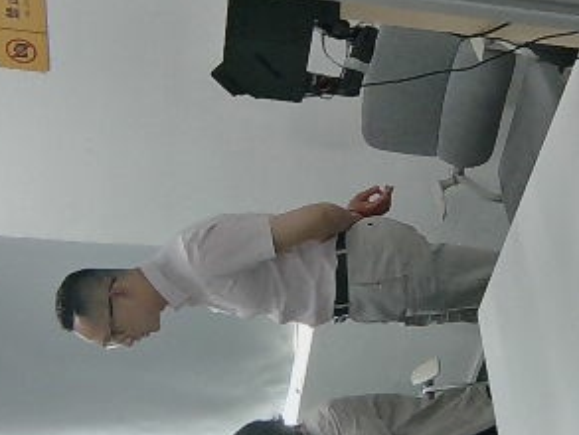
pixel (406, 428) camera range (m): 2.57
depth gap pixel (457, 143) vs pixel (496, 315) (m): 0.99
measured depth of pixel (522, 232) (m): 1.59
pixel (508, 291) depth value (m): 1.64
